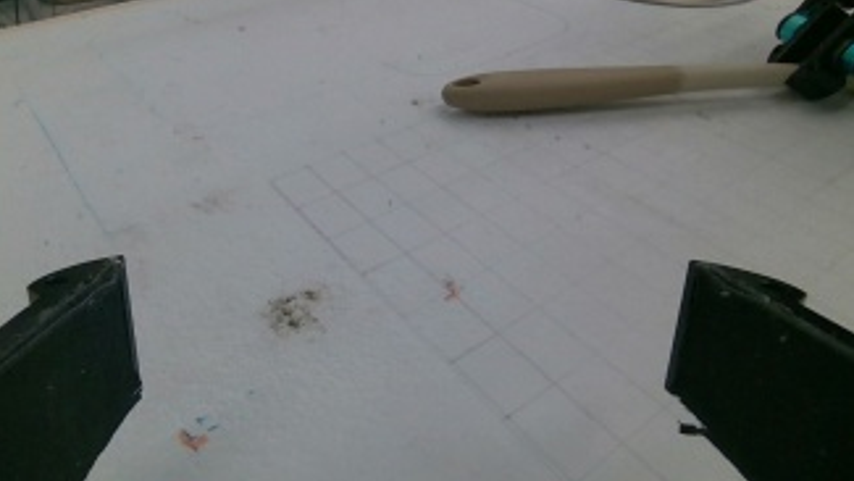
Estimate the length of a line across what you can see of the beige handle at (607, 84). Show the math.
True size ≈ 18.4 cm
Opposite edges: (442, 96), (788, 73)
Size in pixels = √((788 − 442)² + (96 − 73)²) = 347 px
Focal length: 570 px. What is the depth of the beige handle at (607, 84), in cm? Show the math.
Distance from the camera = focal length × true size / size in pixels = 570 × 18.4 / 347 = 30.2 cm
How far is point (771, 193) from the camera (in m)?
0.242
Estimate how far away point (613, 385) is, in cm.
17.3
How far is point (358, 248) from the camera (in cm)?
22.1
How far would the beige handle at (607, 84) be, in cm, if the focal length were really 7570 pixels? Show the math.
Distance from the camera = focal length × true size / size in pixels = 7570 × 18.4 / 347 = 401.4 cm
